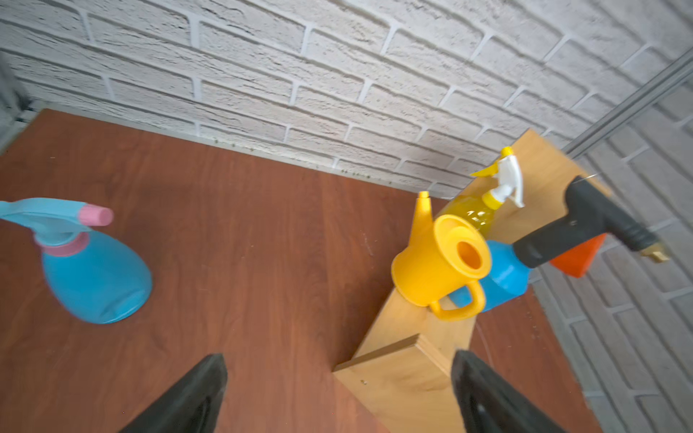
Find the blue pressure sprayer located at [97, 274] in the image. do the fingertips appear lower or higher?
lower
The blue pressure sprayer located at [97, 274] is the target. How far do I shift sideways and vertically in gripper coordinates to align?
left: 10.0 inches / down: 2.7 inches
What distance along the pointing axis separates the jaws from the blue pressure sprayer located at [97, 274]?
5.5 inches
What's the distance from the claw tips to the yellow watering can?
10.5 inches
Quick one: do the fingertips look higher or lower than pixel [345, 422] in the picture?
higher
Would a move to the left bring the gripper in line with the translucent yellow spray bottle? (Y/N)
N
